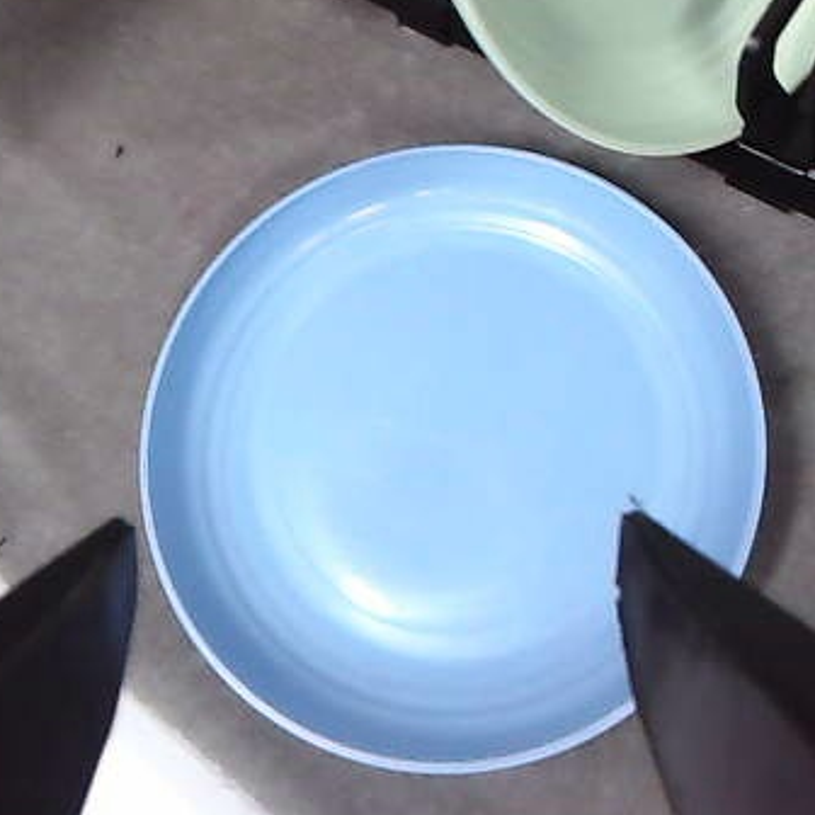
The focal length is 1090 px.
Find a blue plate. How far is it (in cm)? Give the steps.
Position in the image: (457, 355)
Opposite edges: (252, 702), (640, 205)
Size in pixels = √((640 − 252)² + (702 − 205)²) = 631 px
Real size ≈ 19.8 cm
Depth = focal length × real size ÷ size in pixels = 1090 × 19.8 ÷ 631 = 34.2 cm
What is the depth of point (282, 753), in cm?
35.4
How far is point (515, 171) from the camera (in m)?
0.368
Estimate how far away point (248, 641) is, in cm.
35.0
